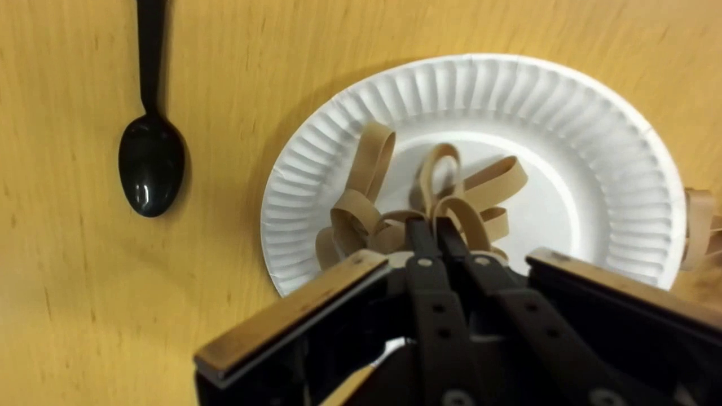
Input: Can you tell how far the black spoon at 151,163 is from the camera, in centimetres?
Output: Approx. 22 cm
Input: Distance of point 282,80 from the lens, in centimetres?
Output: Approx. 22 cm
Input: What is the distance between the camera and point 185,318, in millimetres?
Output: Approx. 299 mm
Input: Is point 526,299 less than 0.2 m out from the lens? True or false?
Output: True
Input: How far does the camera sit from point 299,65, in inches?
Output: Approx. 8 in
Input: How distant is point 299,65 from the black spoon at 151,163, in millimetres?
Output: Approx. 96 mm
